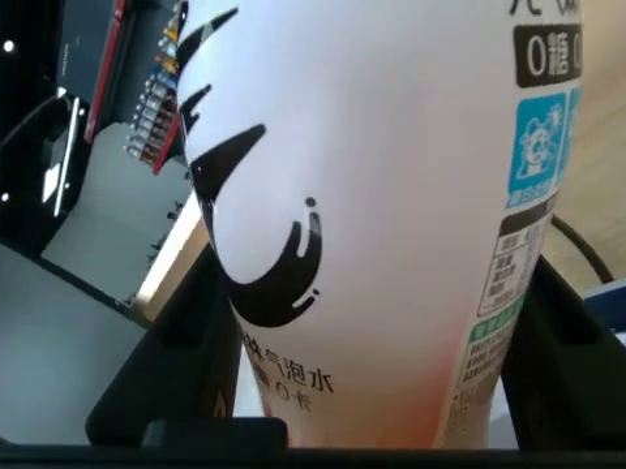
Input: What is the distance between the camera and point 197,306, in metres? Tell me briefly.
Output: Point 197,306 appears at a camera distance of 0.094 m.
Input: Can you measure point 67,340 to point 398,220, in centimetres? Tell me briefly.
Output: Taking depth into account, point 67,340 and point 398,220 are 66.4 cm apart.
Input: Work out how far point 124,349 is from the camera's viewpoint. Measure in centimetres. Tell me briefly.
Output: Seen from the camera, point 124,349 lies at a depth of 59.7 cm.
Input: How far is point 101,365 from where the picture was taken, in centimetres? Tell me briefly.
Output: In this image, the depth of point 101,365 is roughly 62.9 cm.
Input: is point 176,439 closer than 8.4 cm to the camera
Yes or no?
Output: Yes.
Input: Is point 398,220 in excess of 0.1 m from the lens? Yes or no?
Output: No.
